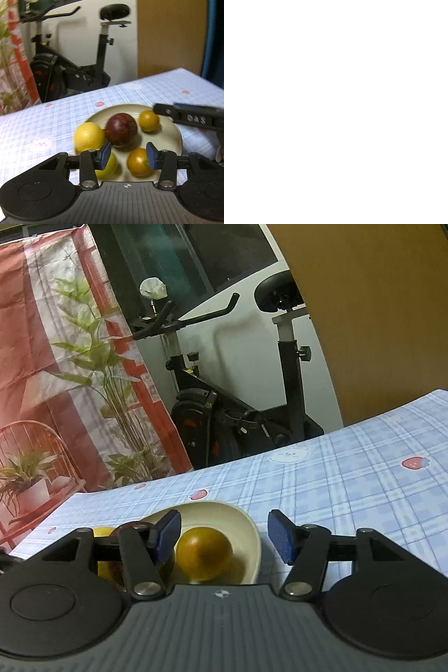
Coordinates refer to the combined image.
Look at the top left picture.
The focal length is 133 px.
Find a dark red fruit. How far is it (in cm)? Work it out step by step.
Location: (121, 129)
Edges: (108, 139), (133, 118)
Span in the image = √((133 − 108)² + (139 − 118)²) = 33 px
Actual span ≈ 5.3 cm
Depth = focal length × actual span ÷ span in the image = 133 × 5.3 ÷ 33 = 21.4 cm
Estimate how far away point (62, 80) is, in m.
0.97
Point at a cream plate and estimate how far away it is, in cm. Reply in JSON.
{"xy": [172, 138], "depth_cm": 23.4}
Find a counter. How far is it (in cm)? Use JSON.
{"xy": [148, 89], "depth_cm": 40.3}
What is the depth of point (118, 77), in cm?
122.6
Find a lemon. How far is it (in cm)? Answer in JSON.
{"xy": [88, 137], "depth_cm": 19.6}
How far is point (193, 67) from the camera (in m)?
0.55
